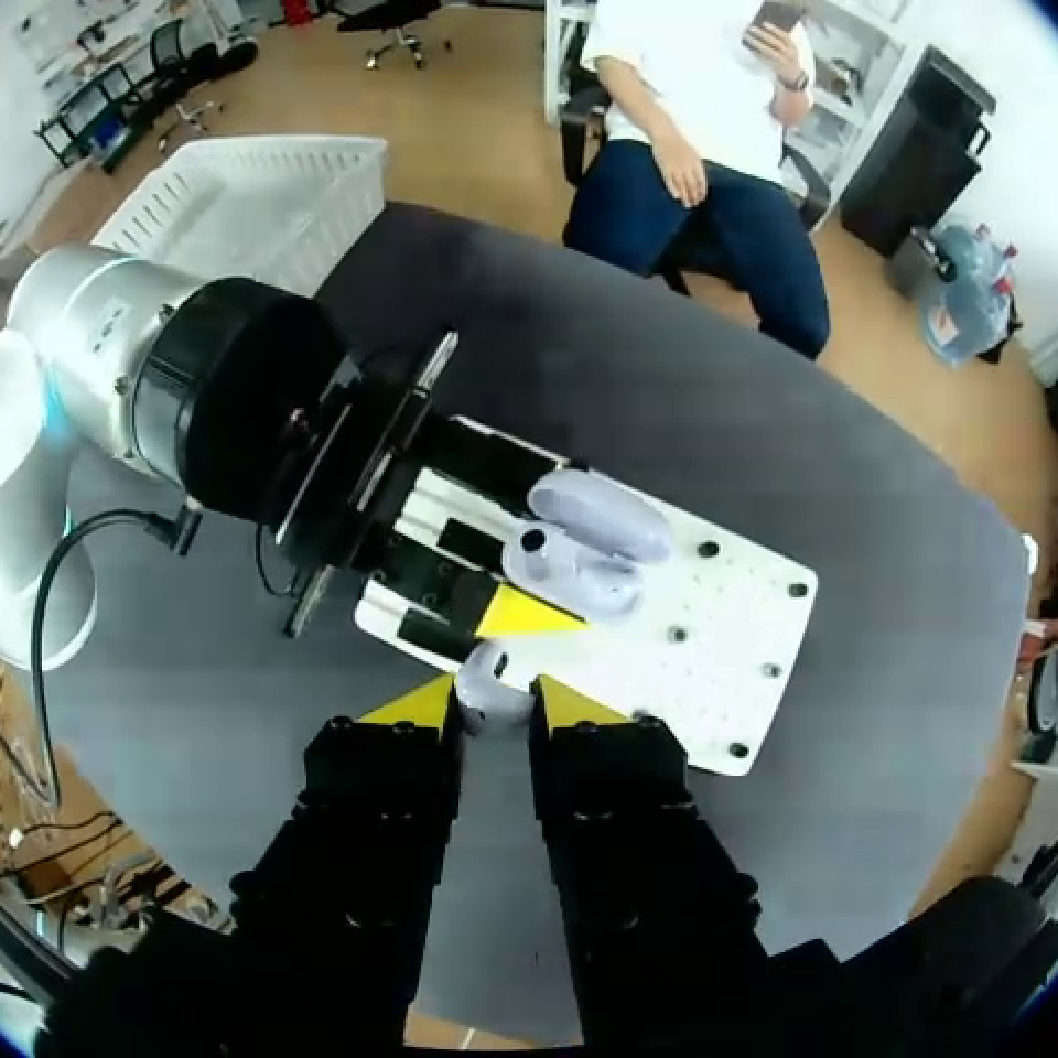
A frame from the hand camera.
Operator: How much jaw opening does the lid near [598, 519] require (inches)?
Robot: About 0.8in across.
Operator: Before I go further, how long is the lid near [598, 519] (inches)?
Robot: 1.9in end to end.
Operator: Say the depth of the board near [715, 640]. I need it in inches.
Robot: Maybe 11.3in.
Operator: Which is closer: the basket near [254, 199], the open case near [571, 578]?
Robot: The open case, I think.
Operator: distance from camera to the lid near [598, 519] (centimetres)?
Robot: 14.0cm from the camera.
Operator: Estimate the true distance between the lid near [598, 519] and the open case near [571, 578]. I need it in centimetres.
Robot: 2.1cm or so.
